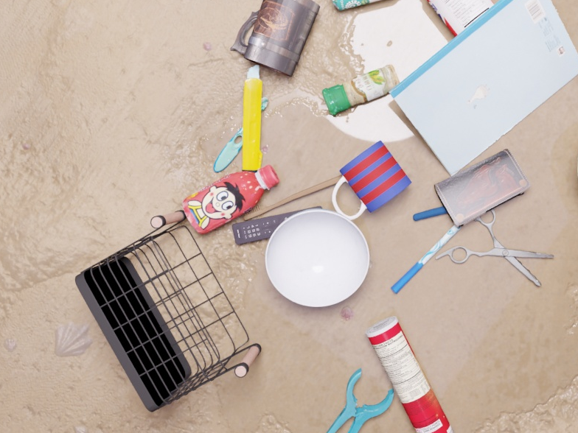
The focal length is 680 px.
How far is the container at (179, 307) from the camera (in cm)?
94.0
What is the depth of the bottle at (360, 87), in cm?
98.3
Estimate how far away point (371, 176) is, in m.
0.93
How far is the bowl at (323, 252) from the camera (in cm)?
97.0
